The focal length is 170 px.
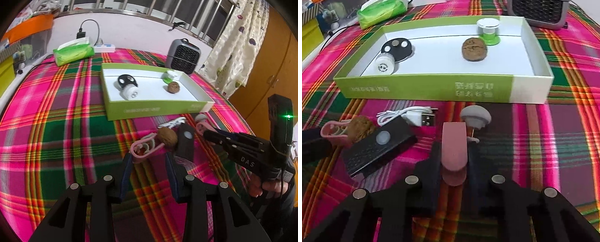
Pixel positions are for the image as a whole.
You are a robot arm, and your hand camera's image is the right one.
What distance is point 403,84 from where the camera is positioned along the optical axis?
15.9 centimetres

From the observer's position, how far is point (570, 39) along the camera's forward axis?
0.221 meters

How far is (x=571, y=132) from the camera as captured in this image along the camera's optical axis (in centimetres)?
13.1

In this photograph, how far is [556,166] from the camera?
0.385 ft

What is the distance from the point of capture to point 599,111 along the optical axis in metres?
0.136

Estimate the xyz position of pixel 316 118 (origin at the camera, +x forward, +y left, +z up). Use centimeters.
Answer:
(18.9, 18.9, -0.1)

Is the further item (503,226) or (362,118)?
(362,118)

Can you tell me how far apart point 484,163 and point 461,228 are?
0.171 feet

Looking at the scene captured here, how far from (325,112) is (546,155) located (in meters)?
0.264

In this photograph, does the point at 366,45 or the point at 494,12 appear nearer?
the point at 366,45

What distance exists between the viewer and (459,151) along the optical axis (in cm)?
10.8

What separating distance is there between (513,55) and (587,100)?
0.112 m

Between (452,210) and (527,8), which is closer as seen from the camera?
(452,210)

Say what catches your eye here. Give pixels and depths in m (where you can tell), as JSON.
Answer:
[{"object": "green-and-white cap", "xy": [488, 32], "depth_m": 0.212}, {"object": "white USB cable", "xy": [409, 116]}, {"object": "green tissue pack", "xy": [382, 10], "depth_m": 0.351}, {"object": "grey mushroom-shaped knob", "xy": [476, 116], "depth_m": 0.137}, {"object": "pink clip", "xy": [454, 140], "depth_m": 0.113}, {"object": "black-and-white gadget", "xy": [394, 54], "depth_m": 0.216}]

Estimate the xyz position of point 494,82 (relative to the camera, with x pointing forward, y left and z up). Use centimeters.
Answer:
(14.1, -3.7, 3.2)

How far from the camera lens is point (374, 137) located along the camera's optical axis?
13.2 cm

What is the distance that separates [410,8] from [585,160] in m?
0.531

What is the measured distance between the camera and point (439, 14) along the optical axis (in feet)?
1.081
